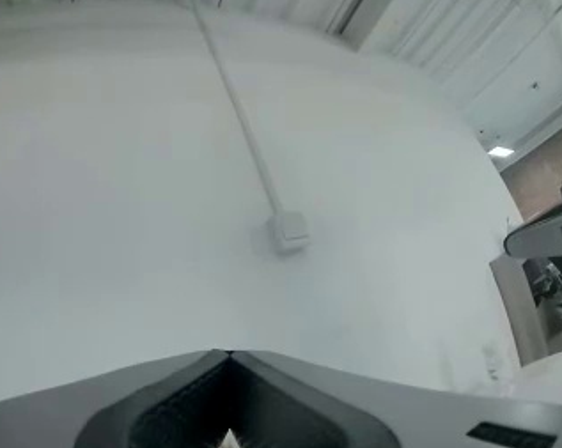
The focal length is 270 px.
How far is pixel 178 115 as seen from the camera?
698 millimetres

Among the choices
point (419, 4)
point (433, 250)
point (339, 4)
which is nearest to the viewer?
point (433, 250)

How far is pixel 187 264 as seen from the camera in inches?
21.08

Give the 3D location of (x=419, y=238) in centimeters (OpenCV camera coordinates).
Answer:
(49.8, 5.2, 93.9)

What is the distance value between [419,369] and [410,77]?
1972 millimetres

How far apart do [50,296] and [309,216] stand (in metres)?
0.643

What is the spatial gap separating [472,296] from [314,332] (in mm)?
767

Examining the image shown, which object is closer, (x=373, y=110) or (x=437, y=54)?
(x=373, y=110)

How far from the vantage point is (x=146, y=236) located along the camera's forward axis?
0.519 m

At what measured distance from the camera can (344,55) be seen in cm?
143.6

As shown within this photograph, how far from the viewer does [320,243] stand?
0.720 meters

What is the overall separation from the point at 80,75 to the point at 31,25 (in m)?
0.462

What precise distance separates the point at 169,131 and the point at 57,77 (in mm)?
424

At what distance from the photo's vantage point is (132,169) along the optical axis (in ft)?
1.855

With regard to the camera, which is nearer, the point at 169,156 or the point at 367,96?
the point at 169,156

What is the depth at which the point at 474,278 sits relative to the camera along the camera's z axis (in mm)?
1019

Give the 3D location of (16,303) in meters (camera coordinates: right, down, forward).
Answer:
(-0.483, 0.158, 0.341)

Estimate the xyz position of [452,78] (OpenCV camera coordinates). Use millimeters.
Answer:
(1849, -1475, 2434)

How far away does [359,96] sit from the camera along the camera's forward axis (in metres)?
1.233

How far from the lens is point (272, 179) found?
0.743 metres

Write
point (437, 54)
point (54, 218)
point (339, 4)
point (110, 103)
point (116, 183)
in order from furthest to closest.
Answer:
point (437, 54) → point (339, 4) → point (110, 103) → point (116, 183) → point (54, 218)

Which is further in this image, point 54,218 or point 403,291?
point 403,291

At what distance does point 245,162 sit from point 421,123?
1.232m
